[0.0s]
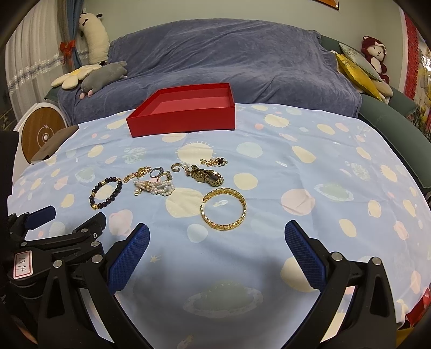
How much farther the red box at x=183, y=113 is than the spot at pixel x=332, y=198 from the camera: 112mm.
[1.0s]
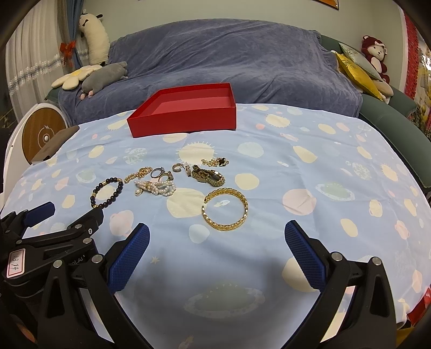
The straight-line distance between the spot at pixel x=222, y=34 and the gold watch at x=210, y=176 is 1317mm.
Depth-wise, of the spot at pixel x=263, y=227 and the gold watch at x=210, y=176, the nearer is the spot at pixel x=263, y=227.
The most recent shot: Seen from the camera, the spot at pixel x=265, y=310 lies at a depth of 110mm.
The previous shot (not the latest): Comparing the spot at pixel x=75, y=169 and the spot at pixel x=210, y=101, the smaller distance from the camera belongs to the spot at pixel x=75, y=169.
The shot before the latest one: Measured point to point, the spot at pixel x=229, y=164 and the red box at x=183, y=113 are 144mm apart.
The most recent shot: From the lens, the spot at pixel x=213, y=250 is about 162mm away.
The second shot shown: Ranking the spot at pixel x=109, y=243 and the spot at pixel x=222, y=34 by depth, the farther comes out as the spot at pixel x=222, y=34.
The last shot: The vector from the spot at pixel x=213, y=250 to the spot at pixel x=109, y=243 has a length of 131mm.
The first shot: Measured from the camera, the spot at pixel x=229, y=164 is 262mm away.
